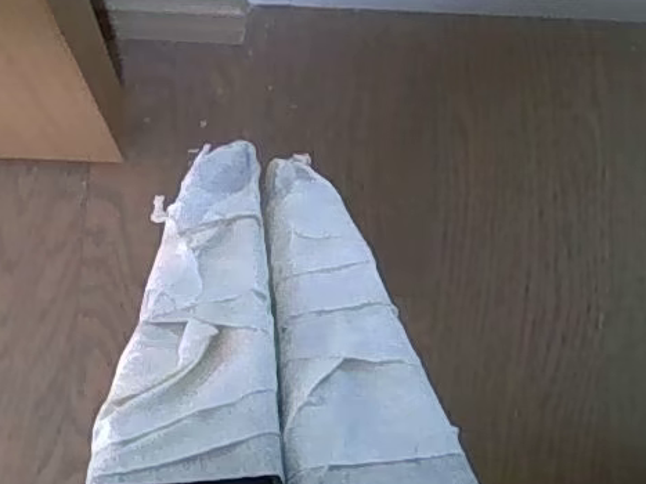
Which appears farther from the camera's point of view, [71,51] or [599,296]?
[599,296]

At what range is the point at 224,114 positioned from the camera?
68.1 centimetres

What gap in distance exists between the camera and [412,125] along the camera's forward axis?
2.290 ft

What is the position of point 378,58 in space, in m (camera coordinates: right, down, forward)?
(0.040, -0.141, 0.702)

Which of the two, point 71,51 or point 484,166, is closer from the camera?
point 71,51

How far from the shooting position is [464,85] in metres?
0.71

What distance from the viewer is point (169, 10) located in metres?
0.63

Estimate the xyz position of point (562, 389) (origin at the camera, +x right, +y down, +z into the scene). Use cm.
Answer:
(16.7, 10.5, 68.5)

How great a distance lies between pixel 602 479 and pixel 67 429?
0.38m

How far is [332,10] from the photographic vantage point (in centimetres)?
70.2

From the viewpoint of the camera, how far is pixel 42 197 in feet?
2.15

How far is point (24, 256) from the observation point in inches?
25.55

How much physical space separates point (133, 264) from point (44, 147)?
112 mm

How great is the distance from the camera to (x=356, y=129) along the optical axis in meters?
0.69

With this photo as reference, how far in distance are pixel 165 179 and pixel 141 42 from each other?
0.11 meters

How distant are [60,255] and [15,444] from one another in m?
0.14

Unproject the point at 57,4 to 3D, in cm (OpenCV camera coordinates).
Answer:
(-11.6, -10.4, 37.8)

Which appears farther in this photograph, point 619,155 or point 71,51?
point 619,155

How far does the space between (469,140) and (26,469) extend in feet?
1.34

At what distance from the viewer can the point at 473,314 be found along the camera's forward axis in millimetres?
684
